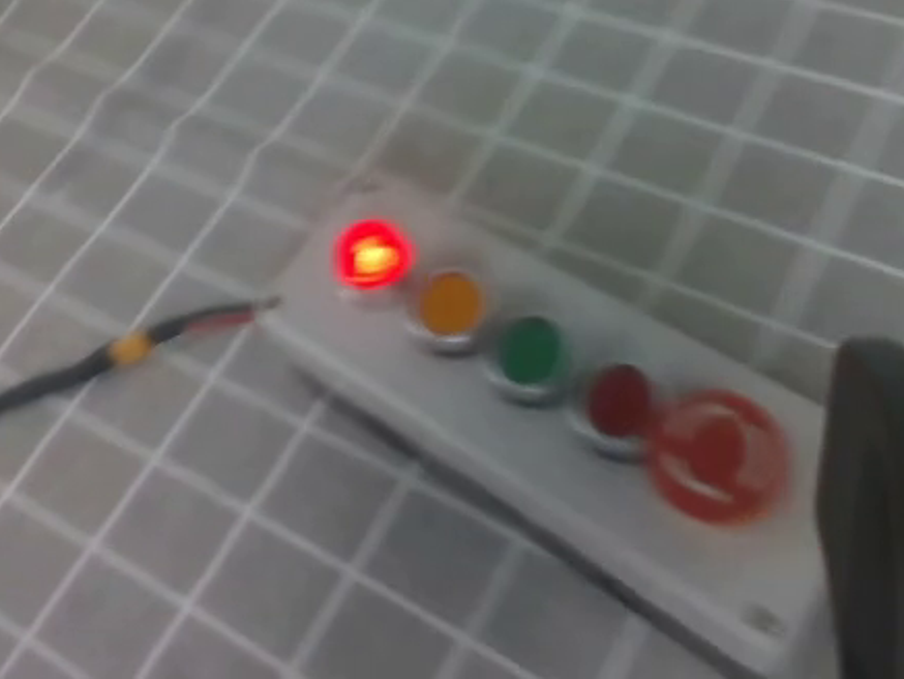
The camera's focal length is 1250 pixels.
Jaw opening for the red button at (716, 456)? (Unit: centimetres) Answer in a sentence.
The true width of the red button at (716, 456) is 4.2 centimetres.
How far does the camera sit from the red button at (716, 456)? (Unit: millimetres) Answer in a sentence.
The red button at (716, 456) lies at roughly 365 millimetres from the camera.
